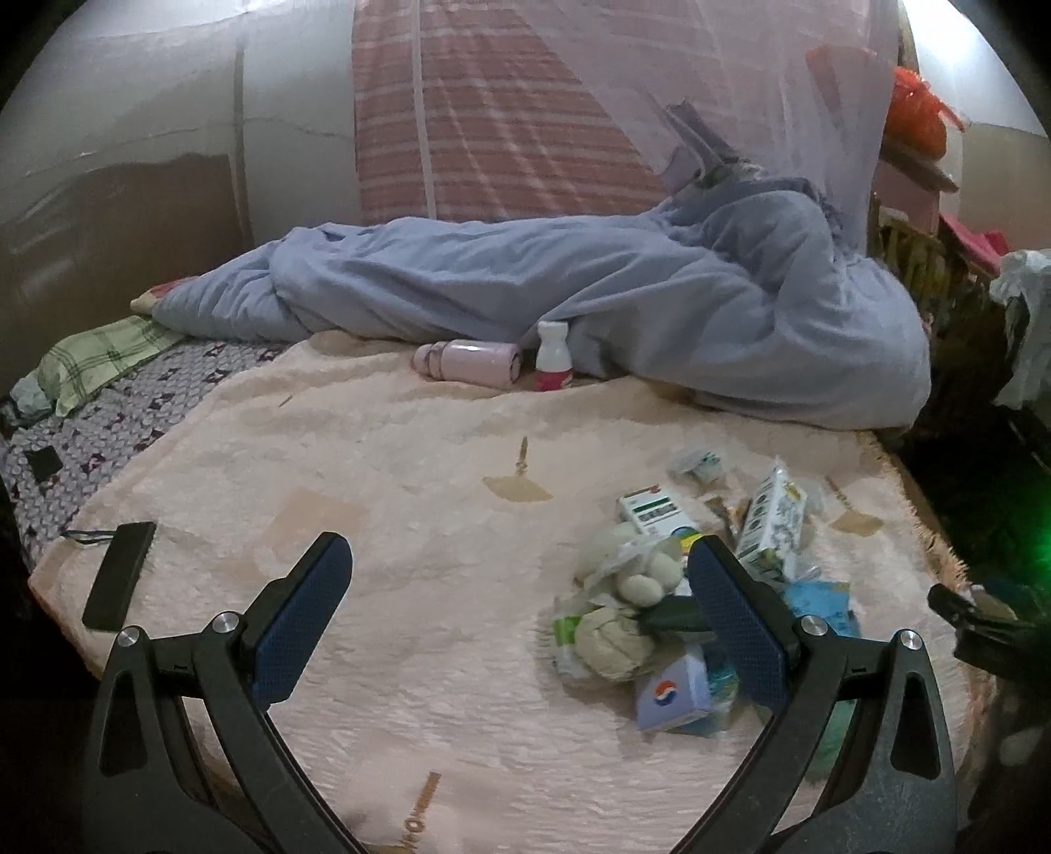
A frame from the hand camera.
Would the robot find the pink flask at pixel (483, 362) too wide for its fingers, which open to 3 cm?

yes

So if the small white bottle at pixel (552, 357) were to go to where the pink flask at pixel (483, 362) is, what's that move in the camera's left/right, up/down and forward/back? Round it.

left: 9 cm, down: 0 cm and forward: 2 cm

